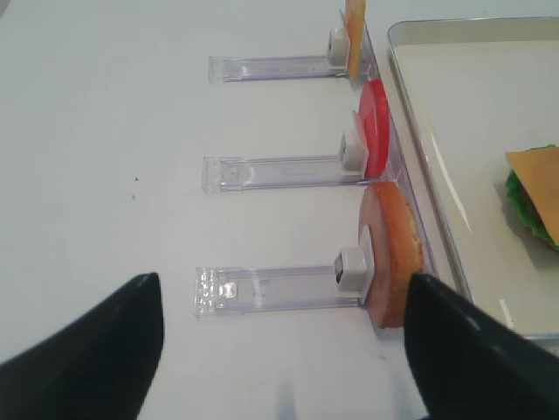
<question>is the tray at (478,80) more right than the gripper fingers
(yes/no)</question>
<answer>Yes</answer>
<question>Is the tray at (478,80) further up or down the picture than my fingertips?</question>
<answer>Up</answer>
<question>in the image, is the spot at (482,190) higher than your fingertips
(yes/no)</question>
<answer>Yes</answer>
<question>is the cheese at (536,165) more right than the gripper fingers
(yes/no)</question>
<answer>Yes</answer>
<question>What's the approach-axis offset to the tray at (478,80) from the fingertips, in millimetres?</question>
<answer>376 millimetres</answer>
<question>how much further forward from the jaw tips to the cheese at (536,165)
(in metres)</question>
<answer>0.222 metres</answer>
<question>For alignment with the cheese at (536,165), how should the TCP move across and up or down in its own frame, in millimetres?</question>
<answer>205 millimetres right, then 36 millimetres down</answer>
